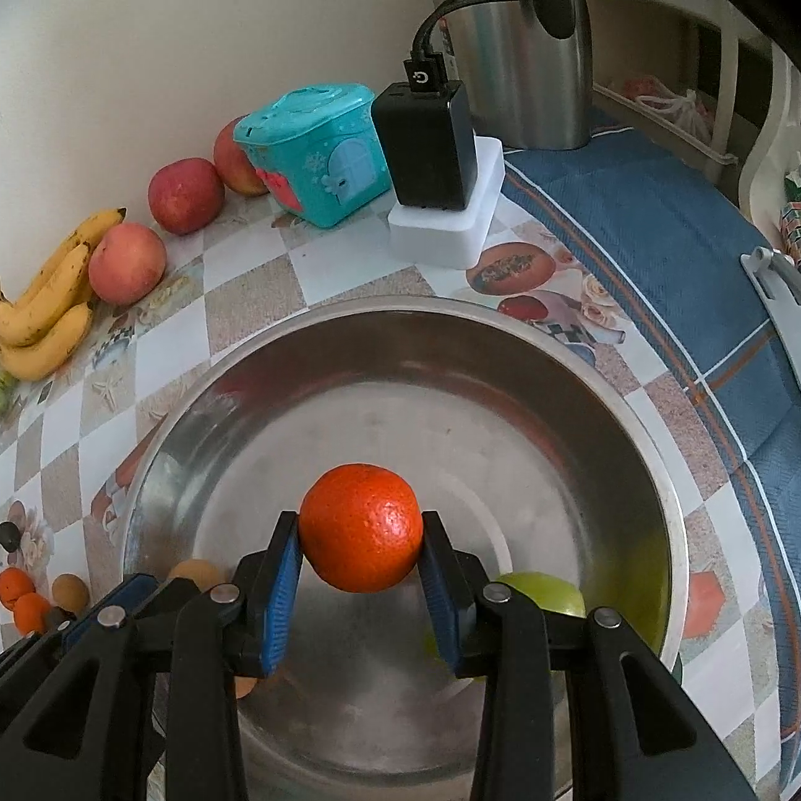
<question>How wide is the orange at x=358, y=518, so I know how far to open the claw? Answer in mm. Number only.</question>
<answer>36</answer>
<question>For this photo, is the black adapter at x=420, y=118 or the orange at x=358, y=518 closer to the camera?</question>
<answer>orange</answer>
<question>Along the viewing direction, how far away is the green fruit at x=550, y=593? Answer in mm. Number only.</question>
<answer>99</answer>
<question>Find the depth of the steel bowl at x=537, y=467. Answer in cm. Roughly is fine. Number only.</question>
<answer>14</answer>
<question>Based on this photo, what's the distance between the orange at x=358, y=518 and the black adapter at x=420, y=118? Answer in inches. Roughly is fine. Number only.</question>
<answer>6</answer>
